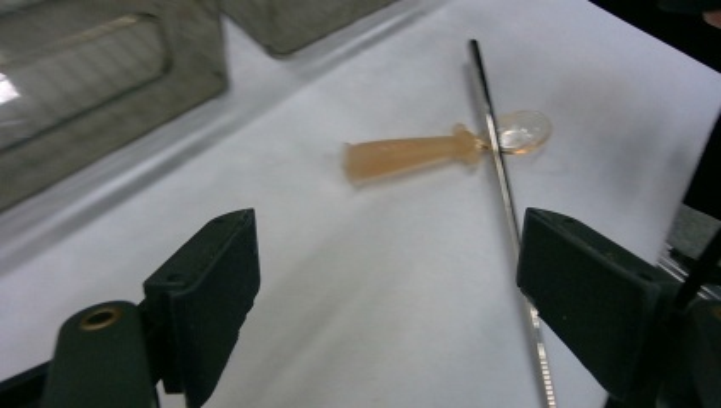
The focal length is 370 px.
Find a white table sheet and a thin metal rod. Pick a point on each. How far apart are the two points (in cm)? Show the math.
White table sheet: pixel (383, 327), depth ~ 16.2 cm
Thin metal rod: pixel (482, 84), depth ~ 24.8 cm
Gap in the image plane ~ 15.3 cm
Depth gap = 24.8 - 16.2 = 8.6 cm
Distance = sqrt(gap in the image plane**2 + depth gap**2) = sqrt(15.3**2 + 8.6**2) = 17.6 cm
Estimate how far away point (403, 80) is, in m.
0.241
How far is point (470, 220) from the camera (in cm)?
19.9
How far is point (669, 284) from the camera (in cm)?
6.4
